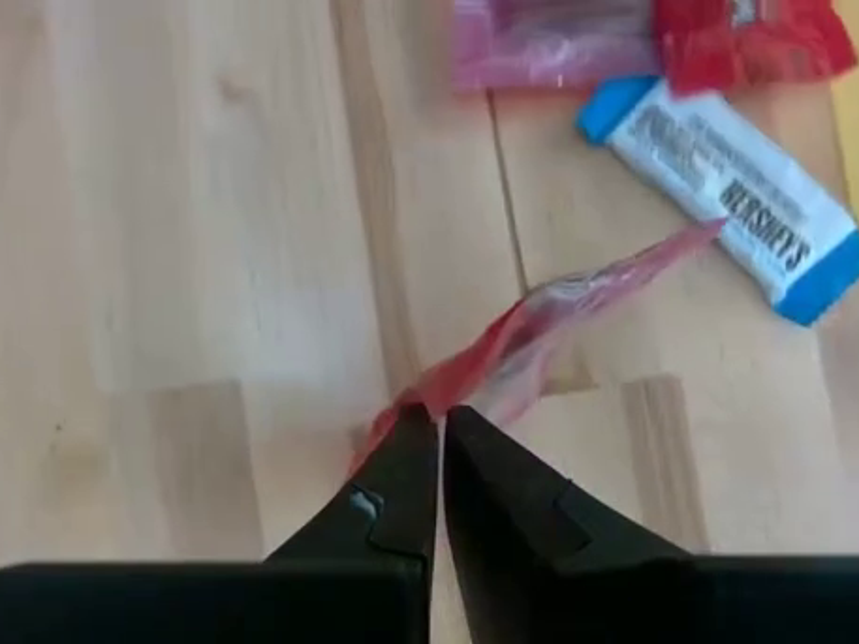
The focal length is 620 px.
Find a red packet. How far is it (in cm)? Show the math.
Pixel: (739, 44)
Edges: (660, 47), (854, 47)
Apparent size = 854 - 660 = 194 px
Actual size ~ 5.5 cm
Depth = focal length * actual size / apparent size = 620 * 5.5 / 194 = 17.6 cm
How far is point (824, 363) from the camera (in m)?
0.183
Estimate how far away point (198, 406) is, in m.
0.182
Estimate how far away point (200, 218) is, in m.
0.185
